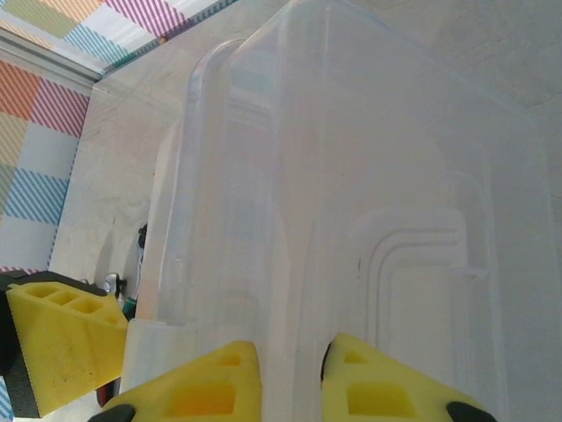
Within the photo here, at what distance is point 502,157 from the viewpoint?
207mm

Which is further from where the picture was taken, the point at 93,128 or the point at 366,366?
the point at 93,128

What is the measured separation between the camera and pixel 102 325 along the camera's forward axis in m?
0.16

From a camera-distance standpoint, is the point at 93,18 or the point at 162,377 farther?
the point at 93,18

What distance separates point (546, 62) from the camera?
211mm

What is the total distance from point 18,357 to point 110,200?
1.395ft

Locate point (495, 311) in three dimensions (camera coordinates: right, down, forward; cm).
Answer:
(10.9, 5.1, 19.8)

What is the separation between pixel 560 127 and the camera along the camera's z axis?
0.656ft

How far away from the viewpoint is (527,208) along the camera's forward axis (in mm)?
200

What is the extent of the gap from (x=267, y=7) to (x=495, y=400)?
0.39 m

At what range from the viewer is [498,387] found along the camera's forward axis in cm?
19.0

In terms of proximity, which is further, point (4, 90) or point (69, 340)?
point (4, 90)

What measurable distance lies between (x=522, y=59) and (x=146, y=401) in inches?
9.90

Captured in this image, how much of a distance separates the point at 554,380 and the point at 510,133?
0.12 meters

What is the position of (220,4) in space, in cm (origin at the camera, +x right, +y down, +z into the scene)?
(-7.4, -25.3, 48.1)

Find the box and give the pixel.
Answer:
(368, 151)

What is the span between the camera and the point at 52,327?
0.539 feet

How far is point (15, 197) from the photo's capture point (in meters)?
0.70
